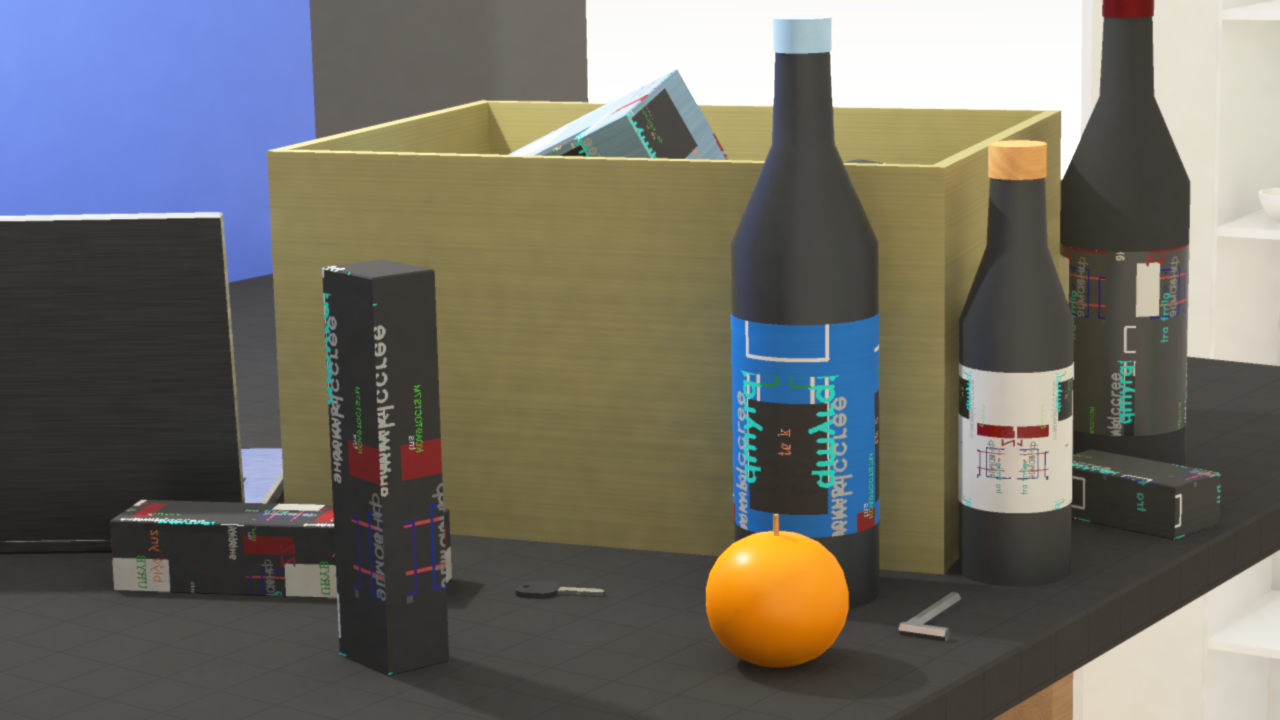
What's the distance between the box at (1143, 495) and the hex key at (928, 616), in meters? No need to be exact.

0.2 m

What's the straight distance from point (143, 46) over to point (916, 467), in meters? No need to be exact.

1.1 m

Say the depth of the box at (1143, 495). Measure in meters. No need to be exact.

1.4 m

Depth of point (466, 574) from the viewer, in meters? No need to be exact.

1.4 m

